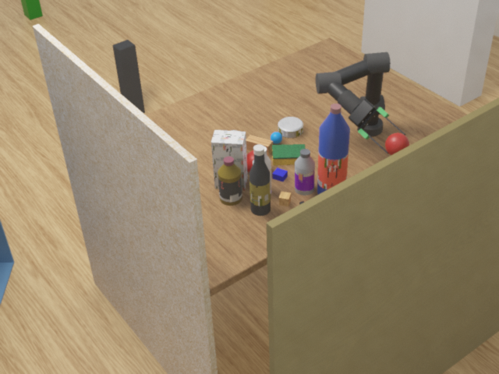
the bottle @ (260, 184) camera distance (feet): 7.0
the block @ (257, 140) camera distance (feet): 8.0
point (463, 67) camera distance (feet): 12.0
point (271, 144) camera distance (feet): 8.0
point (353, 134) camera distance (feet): 8.2
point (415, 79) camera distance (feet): 13.0
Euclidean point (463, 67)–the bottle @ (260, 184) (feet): 6.3
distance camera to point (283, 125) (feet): 8.2
